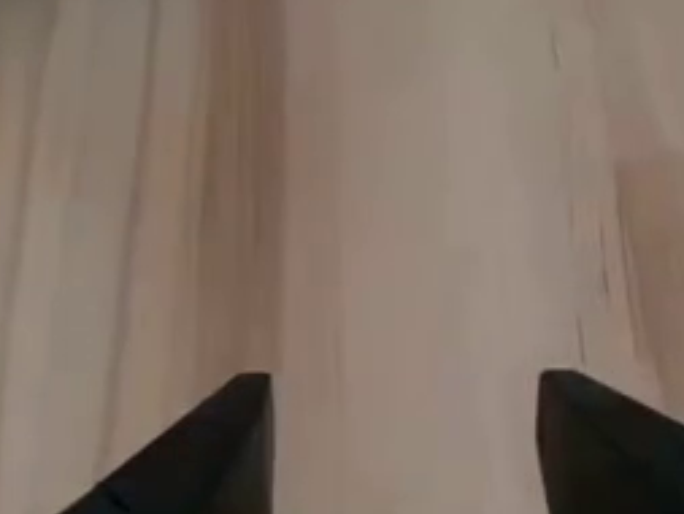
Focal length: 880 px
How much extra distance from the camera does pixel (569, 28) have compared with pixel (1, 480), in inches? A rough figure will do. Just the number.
3

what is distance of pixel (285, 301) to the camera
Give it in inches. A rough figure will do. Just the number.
11

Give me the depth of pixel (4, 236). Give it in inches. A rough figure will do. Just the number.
11

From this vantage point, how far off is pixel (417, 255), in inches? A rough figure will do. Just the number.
11

